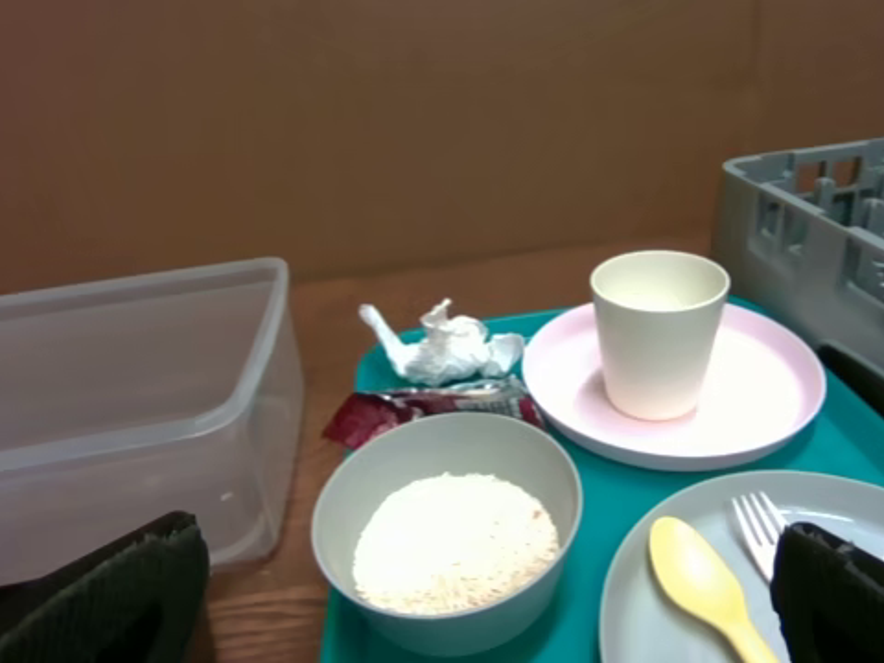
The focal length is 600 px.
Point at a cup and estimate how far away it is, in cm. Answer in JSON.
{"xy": [660, 288], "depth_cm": 36.7}
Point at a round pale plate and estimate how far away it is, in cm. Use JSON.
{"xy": [761, 398], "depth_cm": 37.1}
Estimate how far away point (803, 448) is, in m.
0.336
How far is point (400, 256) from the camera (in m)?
0.618
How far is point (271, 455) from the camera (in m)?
0.309
